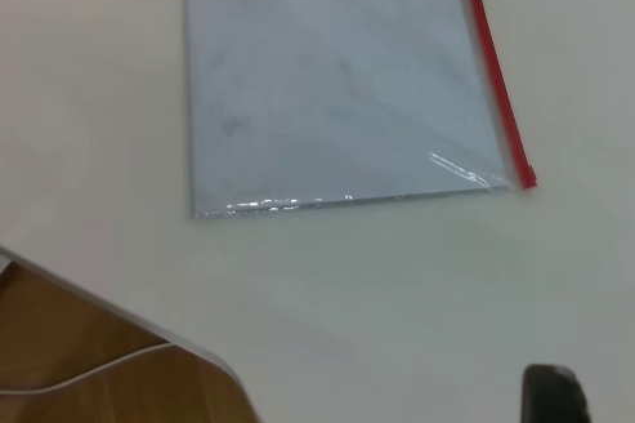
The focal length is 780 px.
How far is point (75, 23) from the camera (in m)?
0.590
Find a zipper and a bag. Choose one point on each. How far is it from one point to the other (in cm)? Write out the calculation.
Zipper: at (488, 43), depth: about 61.9 cm
Bag: at (329, 58), depth: about 59.6 cm
Offset across the image: about 12.5 cm
Depth offset = 61.9 - 59.6 = 2.3 cm
Distance = sqrt(offset across the image^2 + depth offset^2) = sqrt(12.5^2 + 2.3^2) = 12.7 cm
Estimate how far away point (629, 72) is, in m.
0.618
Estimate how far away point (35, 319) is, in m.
1.364
